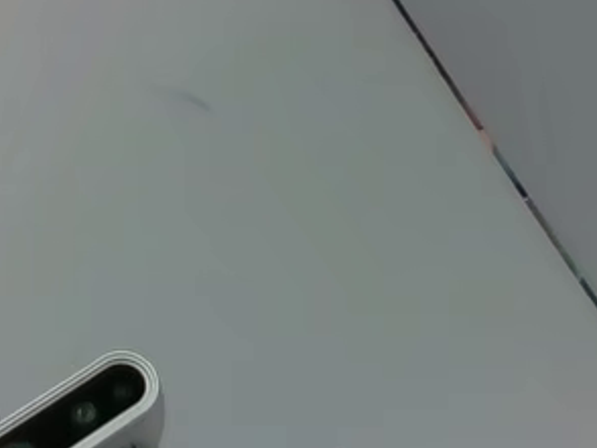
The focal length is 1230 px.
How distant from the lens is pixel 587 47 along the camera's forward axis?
0.817 meters

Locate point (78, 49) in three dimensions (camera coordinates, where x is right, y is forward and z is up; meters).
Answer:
(-0.162, 0.908, 0.129)

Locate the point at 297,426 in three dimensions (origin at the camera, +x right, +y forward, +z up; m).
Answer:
(-0.001, 0.932, -0.155)

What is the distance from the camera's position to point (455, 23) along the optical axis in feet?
3.026

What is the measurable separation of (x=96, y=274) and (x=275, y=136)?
0.173 metres

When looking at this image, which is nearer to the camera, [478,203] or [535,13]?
[535,13]

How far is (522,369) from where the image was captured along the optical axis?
985 mm

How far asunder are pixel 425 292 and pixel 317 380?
0.111 m

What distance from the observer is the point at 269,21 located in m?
0.950

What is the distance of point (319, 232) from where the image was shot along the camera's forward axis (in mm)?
948

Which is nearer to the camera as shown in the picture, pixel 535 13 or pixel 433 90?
pixel 535 13

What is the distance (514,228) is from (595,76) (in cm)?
19.4

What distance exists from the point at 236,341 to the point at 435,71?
267 mm

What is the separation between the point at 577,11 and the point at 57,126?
14.70 inches

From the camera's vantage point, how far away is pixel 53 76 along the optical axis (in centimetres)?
90.1

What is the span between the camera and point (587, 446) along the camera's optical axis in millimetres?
994

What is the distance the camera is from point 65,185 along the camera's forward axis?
897mm

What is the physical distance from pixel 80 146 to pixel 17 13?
10.6 centimetres

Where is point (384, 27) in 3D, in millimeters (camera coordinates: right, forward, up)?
(68, 975, 155)

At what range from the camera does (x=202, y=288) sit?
3.015 feet
